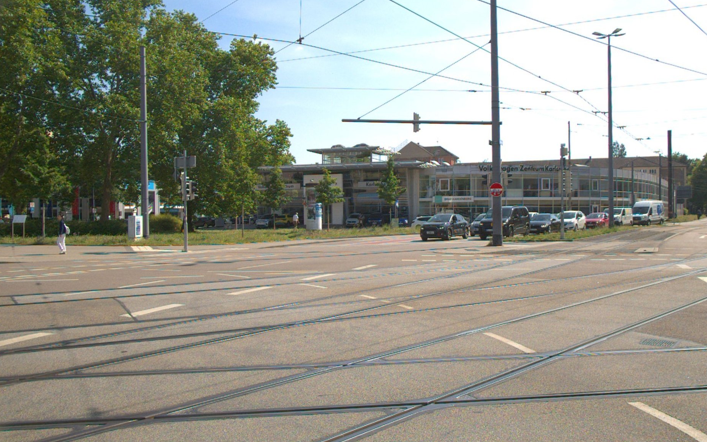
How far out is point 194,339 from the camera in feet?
26.1

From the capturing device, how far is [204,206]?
179ft

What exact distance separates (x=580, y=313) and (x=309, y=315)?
420 cm

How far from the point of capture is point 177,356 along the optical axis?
697cm

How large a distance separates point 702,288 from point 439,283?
17.2 ft

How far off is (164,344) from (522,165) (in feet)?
241

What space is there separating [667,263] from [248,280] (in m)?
12.3

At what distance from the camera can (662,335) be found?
7.75m

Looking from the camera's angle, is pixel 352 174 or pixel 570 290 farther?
pixel 352 174

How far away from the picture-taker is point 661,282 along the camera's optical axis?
13457 mm

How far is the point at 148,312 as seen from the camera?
1009 centimetres

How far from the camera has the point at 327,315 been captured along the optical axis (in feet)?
31.6

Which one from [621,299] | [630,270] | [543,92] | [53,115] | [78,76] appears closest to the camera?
[621,299]

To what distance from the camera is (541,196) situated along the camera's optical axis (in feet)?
254

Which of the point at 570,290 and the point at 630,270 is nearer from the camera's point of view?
the point at 570,290

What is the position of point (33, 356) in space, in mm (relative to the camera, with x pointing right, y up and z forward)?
(-3709, -1501, 7206)

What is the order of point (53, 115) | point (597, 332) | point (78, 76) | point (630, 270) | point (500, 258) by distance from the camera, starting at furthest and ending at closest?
1. point (78, 76)
2. point (53, 115)
3. point (500, 258)
4. point (630, 270)
5. point (597, 332)

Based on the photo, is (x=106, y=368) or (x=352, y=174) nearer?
(x=106, y=368)

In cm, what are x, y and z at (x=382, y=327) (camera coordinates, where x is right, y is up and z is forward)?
(40, -141, 857)

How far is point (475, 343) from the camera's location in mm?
7388

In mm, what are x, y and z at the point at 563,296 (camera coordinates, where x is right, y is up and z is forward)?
(3942, -1348, 11545)

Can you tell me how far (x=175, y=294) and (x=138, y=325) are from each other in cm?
340

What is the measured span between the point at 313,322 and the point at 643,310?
207 inches
